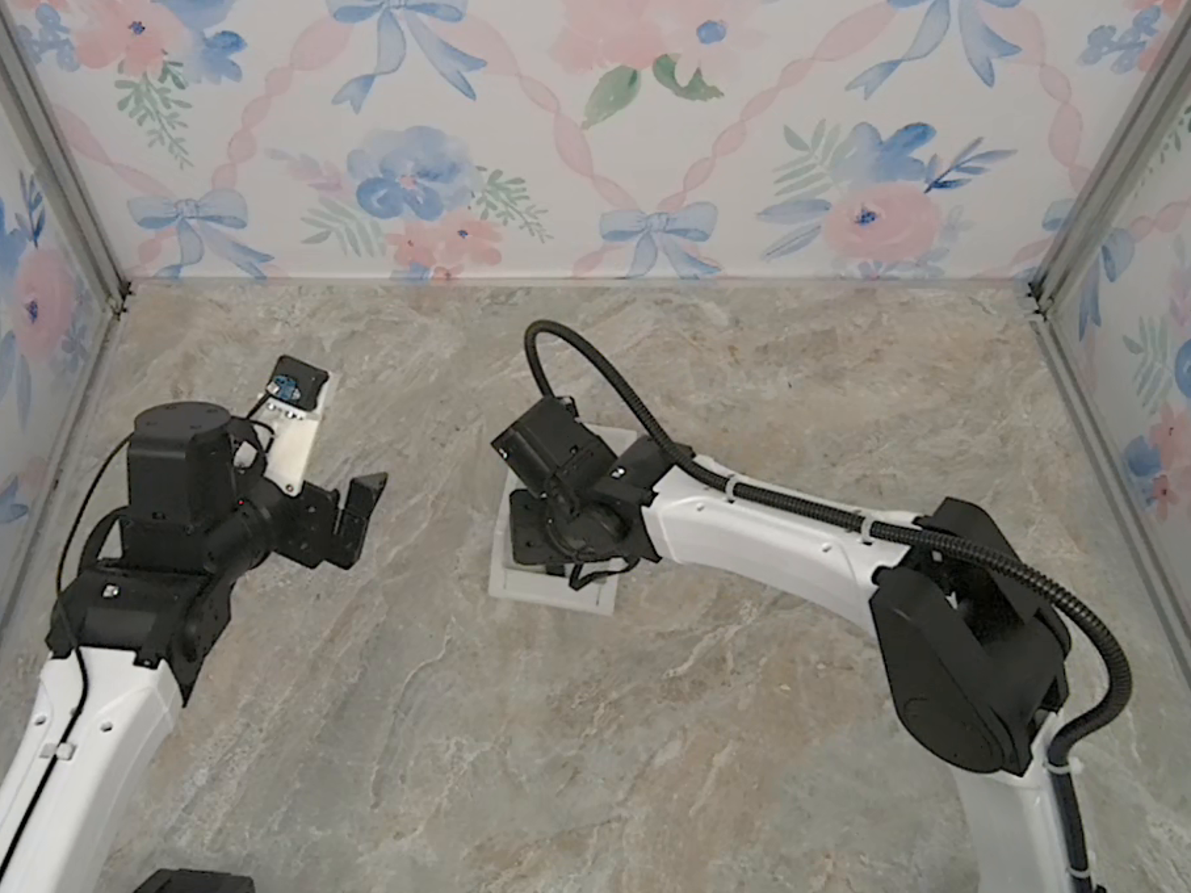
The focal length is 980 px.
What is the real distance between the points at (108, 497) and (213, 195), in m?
0.374
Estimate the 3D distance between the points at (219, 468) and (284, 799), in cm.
39.5
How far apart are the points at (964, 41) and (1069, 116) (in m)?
0.168
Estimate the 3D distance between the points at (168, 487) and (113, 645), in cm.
9.4
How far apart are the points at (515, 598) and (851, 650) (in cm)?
32.3
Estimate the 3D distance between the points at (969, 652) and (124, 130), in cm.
98.0
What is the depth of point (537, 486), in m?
0.761
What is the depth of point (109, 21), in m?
0.982
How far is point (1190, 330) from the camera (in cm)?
101.0
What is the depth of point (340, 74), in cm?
103.6
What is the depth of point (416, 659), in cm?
92.8
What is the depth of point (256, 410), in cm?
65.2
